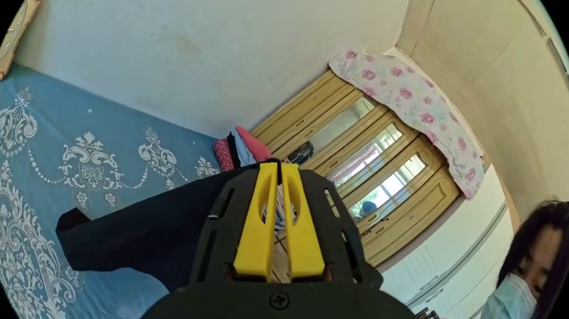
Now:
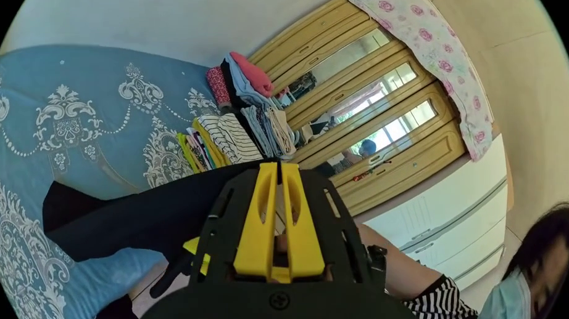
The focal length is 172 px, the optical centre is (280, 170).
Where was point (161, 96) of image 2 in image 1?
[175, 162]
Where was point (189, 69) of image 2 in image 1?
[199, 139]
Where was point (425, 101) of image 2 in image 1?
[414, 155]
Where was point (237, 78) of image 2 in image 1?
[241, 150]
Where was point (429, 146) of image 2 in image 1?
[423, 197]
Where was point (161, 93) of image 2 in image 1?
[175, 159]
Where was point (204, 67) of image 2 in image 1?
[212, 138]
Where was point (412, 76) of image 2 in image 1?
[399, 134]
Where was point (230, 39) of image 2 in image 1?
[235, 115]
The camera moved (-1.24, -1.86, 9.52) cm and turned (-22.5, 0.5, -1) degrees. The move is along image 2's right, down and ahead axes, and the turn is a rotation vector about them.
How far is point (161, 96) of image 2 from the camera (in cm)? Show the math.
Same point in image 1: (175, 162)
Lens distortion: too large to triangulate
Estimated depth ≈ 72.7 cm
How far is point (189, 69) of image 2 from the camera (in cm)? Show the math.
Same point in image 1: (199, 139)
Lens distortion: too large to triangulate
Estimated depth ≈ 103.0 cm
